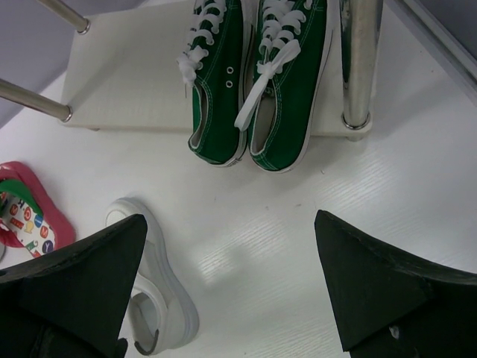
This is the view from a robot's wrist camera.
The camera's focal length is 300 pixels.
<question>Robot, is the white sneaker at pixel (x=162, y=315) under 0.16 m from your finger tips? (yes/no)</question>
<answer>no</answer>
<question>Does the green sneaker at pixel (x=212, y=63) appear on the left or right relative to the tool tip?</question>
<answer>left</answer>
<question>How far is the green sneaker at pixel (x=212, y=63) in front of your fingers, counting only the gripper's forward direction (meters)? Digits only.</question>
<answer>0.226</answer>
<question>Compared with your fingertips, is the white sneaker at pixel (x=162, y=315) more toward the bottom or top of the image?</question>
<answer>bottom</answer>
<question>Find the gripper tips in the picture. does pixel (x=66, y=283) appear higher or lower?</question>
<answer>lower</answer>
